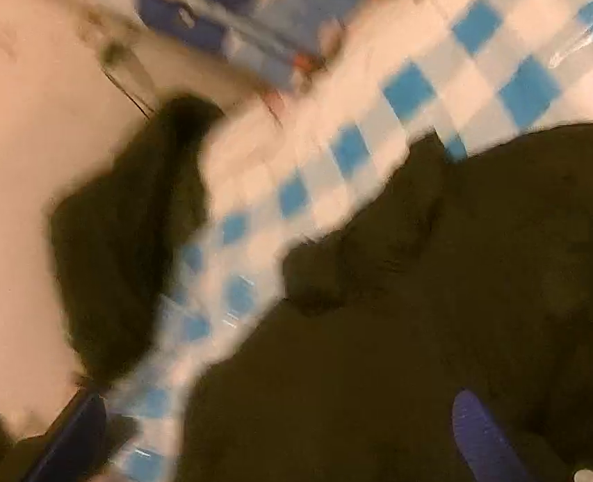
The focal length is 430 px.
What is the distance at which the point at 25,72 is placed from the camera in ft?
3.307

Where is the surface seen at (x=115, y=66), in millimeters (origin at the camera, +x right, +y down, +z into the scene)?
(-448, -449, 954)

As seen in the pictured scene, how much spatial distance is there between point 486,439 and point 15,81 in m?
1.385

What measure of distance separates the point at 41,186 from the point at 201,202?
54.8cm

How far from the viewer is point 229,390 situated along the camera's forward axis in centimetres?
40.2

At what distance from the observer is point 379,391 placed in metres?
0.282

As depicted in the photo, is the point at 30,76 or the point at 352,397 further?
the point at 30,76

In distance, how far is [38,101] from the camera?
1058 millimetres

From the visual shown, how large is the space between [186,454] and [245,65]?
67.2 centimetres

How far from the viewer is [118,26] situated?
0.902 metres

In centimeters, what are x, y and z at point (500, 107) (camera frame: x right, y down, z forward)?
(18.5, -12.3, 34.5)

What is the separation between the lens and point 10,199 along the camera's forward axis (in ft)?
2.968

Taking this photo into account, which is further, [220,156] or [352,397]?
[220,156]

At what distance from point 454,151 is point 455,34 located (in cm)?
14.4

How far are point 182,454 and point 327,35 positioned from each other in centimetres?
73.6

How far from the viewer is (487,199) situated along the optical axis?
11.02 inches

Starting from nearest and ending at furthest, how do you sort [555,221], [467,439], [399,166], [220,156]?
[467,439], [555,221], [399,166], [220,156]

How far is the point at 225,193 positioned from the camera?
27.61 inches

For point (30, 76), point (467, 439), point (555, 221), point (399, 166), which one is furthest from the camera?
point (30, 76)

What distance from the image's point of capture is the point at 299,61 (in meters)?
0.781

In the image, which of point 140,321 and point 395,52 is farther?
point 140,321

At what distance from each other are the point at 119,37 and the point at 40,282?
0.623 metres

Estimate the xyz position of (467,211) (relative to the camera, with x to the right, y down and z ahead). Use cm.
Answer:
(12.5, -2.3, 29.8)
